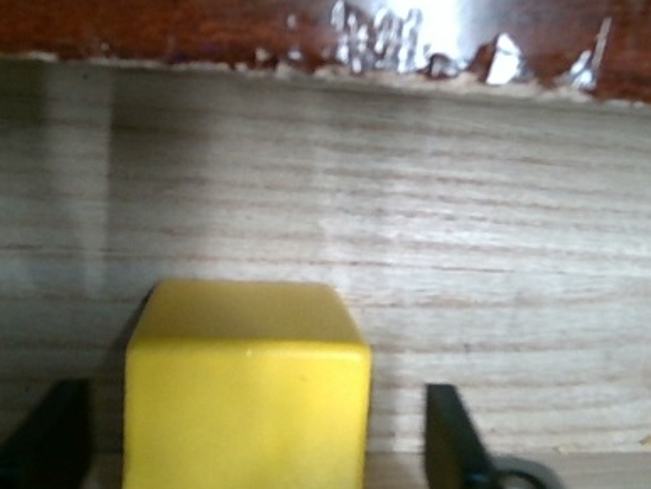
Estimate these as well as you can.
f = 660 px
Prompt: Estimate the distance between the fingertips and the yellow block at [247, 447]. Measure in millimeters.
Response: Distance is 31 mm.

